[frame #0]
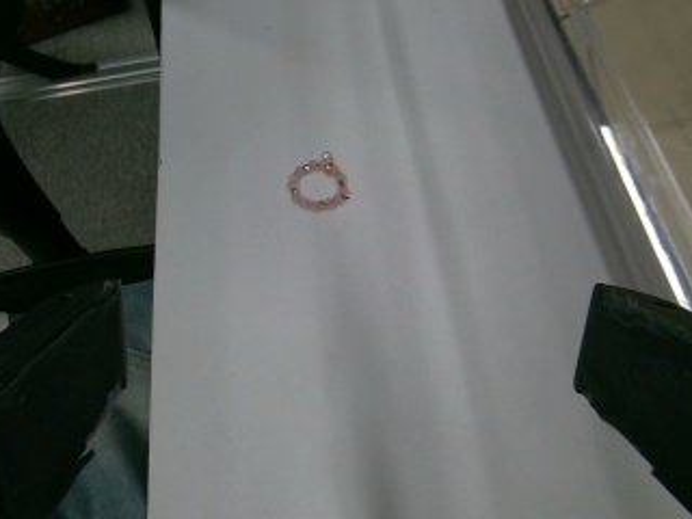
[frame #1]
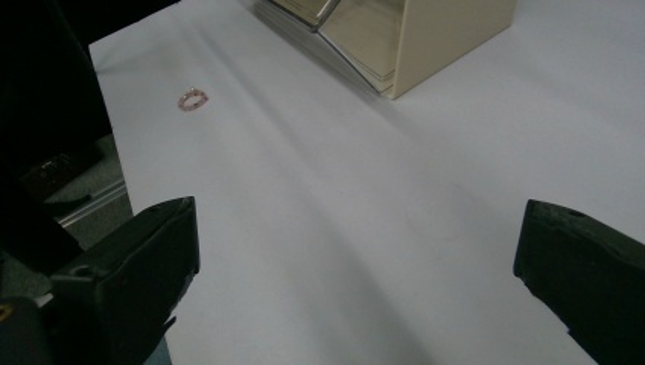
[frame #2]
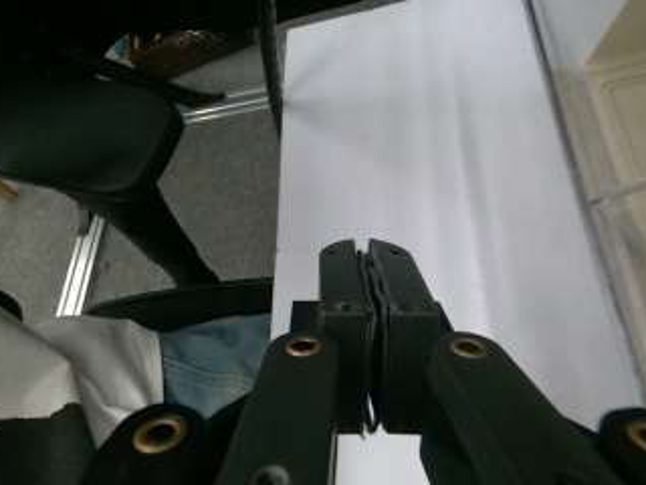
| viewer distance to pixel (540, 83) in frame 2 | 0.284 metres |
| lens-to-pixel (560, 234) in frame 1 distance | 0.073 metres |
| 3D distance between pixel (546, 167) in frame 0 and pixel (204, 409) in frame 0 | 0.180 metres |
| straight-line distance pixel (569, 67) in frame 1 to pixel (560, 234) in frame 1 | 0.216 metres |
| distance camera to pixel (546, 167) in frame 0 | 0.218 metres |
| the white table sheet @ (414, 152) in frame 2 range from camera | 0.289 metres |
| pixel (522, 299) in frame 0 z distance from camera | 0.195 metres |
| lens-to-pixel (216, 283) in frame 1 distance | 0.195 metres |
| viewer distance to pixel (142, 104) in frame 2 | 0.312 metres |
